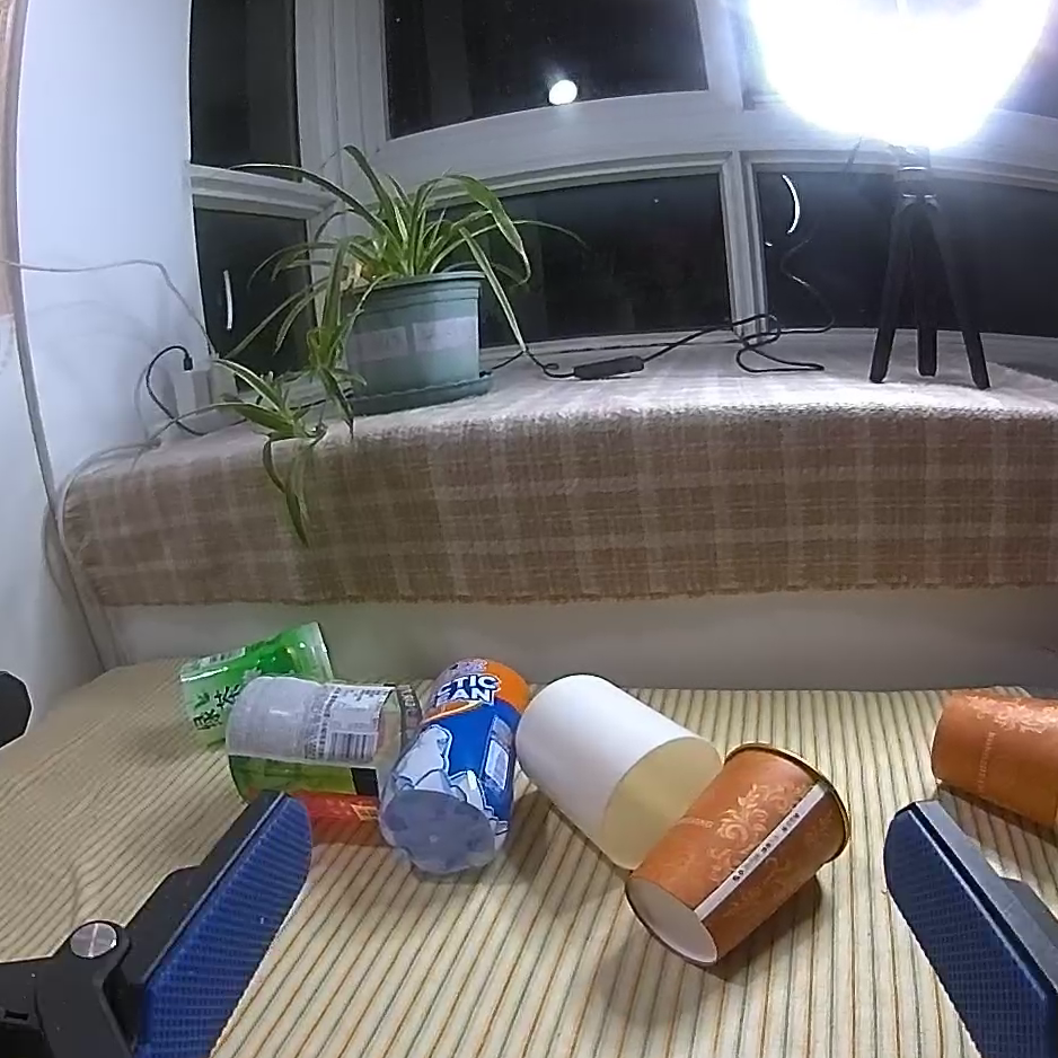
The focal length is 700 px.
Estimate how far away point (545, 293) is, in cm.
118.3
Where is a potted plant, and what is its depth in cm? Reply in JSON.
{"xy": [382, 316], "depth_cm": 55.8}
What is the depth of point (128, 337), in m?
0.649
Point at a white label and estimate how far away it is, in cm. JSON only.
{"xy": [802, 809], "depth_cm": 27.6}
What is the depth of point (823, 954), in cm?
26.4
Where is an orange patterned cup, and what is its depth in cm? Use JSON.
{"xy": [752, 840], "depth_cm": 26.6}
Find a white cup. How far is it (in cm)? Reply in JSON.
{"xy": [620, 768], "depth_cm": 30.8}
